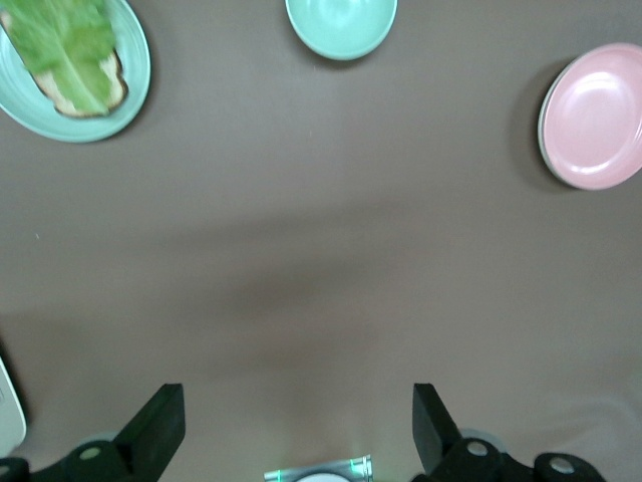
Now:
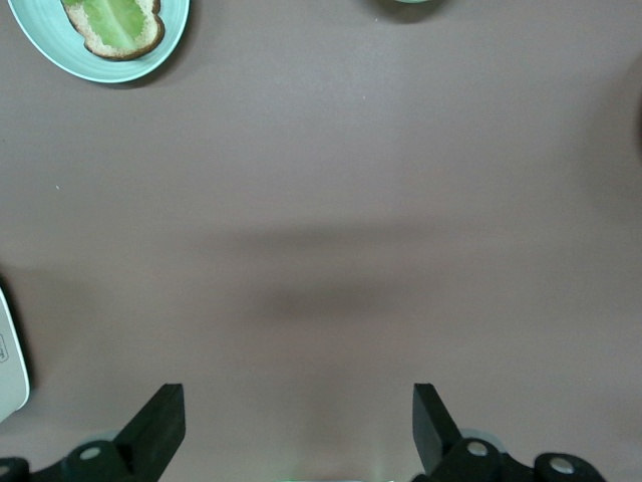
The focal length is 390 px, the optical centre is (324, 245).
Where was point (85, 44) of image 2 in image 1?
[55, 107]
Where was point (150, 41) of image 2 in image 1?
[117, 100]
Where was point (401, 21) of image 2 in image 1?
[335, 69]
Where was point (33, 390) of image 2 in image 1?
[30, 425]
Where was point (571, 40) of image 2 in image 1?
[472, 76]
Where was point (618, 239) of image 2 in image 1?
[528, 230]
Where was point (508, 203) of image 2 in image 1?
[438, 210]
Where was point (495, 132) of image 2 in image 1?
[421, 153]
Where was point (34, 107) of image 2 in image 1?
[8, 166]
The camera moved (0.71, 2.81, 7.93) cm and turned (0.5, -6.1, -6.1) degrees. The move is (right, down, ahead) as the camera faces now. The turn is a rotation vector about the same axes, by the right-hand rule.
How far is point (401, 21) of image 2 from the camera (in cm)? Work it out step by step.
Same point in image 1: (335, 69)
Lens distortion: small
With the camera's turn undone = (335, 69) rotated by (-0.5, 6.1, 6.1) degrees = (395, 76)
Parallax in y = 76 − 21 = 55 px
Pixels from centre = 76 − 245 = -169 px
Depth = (focal length × move down − pixels from centre × move ahead) ÷ parallax = (390 × 2.81 − (-169) × 7.93) ÷ 55 = (1095.9 − (-1340.17)) ÷ 55 = 2436.07 ÷ 55 = 44.3 cm
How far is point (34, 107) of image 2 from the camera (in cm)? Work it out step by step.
Same point in image 1: (8, 166)
Lens distortion: small
With the camera's turn undone = (8, 166) rotated by (-0.5, 6.1, 6.1) degrees = (81, 147)
Parallax in x = 81 − 34 = 47 px
Pixels from centre = 81 − 324 = -243 px
Depth = (focal length × move right − pixels from centre × move ahead) ÷ parallax = (390 × 0.71 − (-243) × 7.93) ÷ 47 = (276.9 − (-1926.99)) ÷ 47 = 2203.89 ÷ 47 = 46.9 cm
